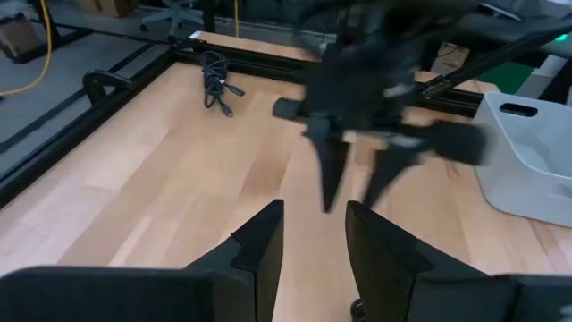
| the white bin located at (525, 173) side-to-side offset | 0.270 m to the right |
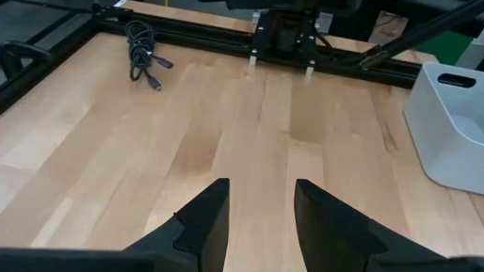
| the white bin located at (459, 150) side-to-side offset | 0.253 m to the right |
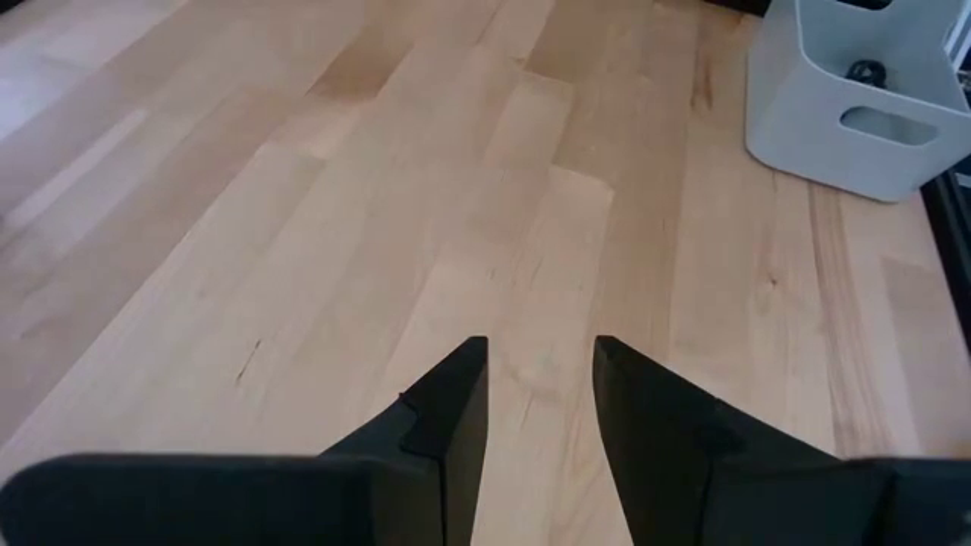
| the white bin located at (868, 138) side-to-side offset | 0.243 m to the right |
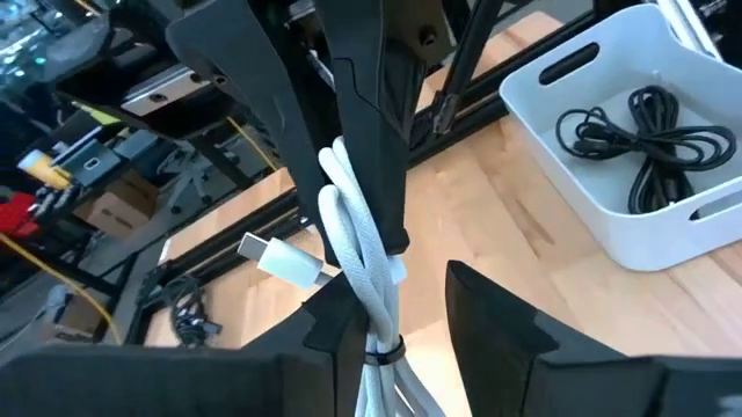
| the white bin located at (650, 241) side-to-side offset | 0.160 m to the right |
